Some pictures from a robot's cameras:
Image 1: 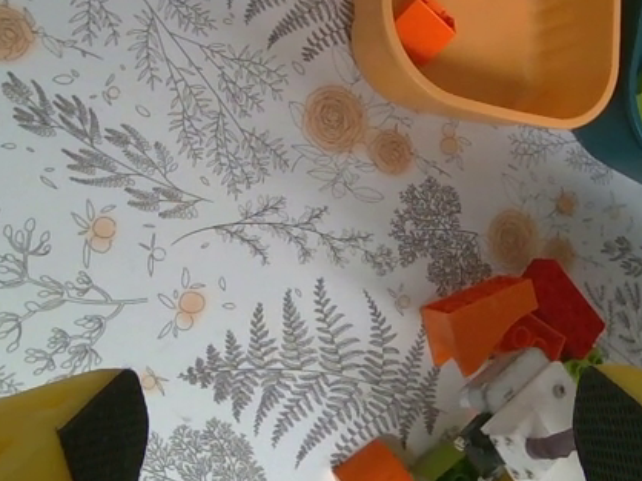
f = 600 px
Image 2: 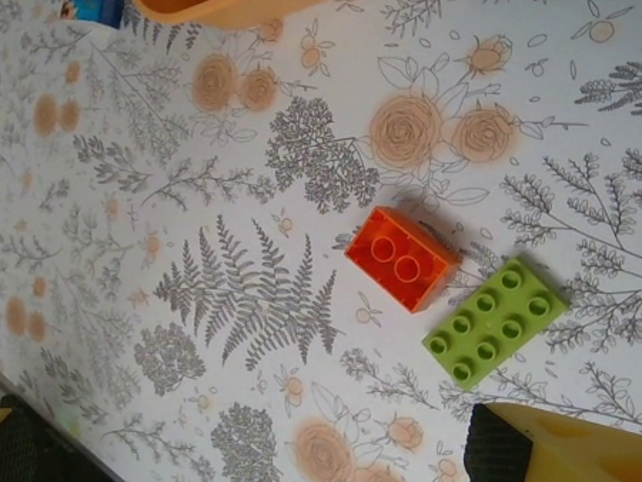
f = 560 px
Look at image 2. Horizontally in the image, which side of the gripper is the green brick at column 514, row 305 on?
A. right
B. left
A. right
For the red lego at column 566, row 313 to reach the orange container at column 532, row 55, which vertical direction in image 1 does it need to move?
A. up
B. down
A. up
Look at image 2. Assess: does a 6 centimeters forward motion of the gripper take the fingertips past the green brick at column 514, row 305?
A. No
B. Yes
A. No
